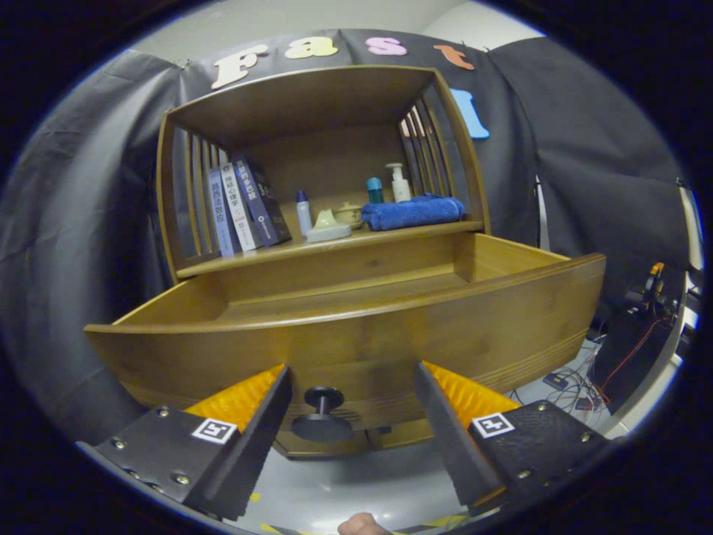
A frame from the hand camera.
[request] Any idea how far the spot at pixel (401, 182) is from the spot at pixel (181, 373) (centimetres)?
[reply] 63.4 centimetres.
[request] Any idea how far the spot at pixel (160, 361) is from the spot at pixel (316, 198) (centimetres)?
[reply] 60.8 centimetres.
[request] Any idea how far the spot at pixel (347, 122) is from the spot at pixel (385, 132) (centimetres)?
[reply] 12.6 centimetres.
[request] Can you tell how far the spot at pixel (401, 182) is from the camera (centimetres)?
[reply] 59.8 centimetres.
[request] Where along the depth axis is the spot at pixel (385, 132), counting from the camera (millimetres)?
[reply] 633 millimetres.
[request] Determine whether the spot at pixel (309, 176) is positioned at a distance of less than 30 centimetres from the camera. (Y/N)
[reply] N.
